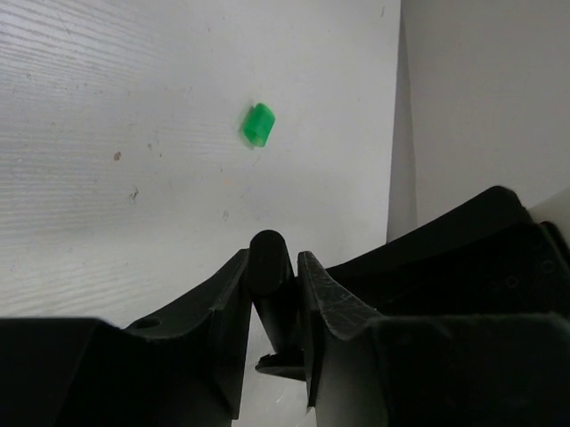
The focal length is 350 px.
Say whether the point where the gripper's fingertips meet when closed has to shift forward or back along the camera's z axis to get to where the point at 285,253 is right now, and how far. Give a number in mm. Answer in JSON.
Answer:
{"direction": "back", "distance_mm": 33}

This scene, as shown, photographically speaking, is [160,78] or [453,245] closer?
[453,245]

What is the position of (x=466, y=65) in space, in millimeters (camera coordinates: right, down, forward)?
(352, -302, 680)

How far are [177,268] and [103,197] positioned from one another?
0.078m

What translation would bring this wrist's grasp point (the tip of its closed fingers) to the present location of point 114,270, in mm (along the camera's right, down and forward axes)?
(-104, 17, 71)

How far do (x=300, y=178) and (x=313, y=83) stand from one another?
0.371 ft

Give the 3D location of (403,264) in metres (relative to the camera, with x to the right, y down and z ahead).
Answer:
(0.051, 0.020, 0.154)

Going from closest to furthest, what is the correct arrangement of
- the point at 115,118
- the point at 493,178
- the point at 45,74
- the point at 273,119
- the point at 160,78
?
the point at 45,74 → the point at 115,118 → the point at 160,78 → the point at 273,119 → the point at 493,178

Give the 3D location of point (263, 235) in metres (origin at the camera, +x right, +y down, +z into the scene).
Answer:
(-0.008, 0.006, 0.119)

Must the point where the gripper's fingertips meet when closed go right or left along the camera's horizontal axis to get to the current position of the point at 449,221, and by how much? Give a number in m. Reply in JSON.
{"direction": "right", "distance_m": 0.076}

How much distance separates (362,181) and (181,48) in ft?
1.253

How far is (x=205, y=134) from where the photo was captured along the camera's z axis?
0.274m

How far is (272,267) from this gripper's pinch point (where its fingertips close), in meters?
0.038

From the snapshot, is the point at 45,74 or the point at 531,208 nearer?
the point at 531,208

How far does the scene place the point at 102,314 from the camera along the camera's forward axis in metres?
0.217

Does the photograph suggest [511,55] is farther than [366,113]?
Yes

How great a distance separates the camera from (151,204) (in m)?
0.239

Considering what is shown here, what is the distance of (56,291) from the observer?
0.192 meters

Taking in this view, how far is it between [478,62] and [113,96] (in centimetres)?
70.1

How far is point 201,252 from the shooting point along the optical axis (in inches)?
11.15

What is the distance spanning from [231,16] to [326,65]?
0.172 metres

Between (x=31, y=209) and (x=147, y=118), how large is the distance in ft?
0.293

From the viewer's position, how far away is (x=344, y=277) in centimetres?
15.9

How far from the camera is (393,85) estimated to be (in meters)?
0.652

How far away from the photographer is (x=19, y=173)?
173 millimetres

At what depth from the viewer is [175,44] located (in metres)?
0.242

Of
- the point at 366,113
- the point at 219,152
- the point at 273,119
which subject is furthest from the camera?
the point at 366,113
